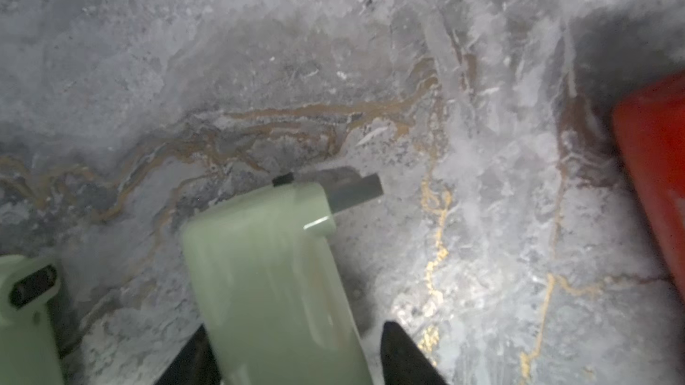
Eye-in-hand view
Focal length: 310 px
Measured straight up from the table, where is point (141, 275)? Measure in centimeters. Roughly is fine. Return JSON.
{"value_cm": 0}

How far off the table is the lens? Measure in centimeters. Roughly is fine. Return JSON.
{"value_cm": 10}

